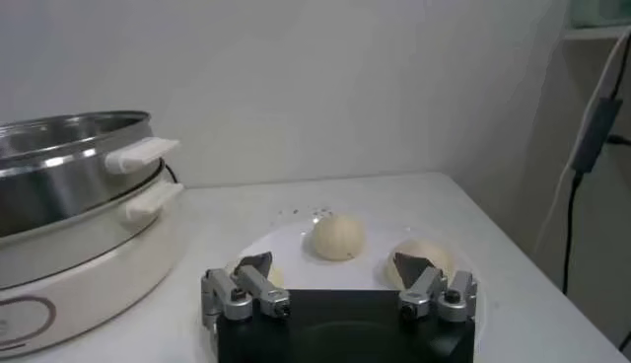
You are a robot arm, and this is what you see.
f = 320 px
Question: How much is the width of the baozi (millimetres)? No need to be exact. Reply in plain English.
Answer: The baozi: about 79 mm.

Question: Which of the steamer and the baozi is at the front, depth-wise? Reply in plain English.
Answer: I'd say the steamer.

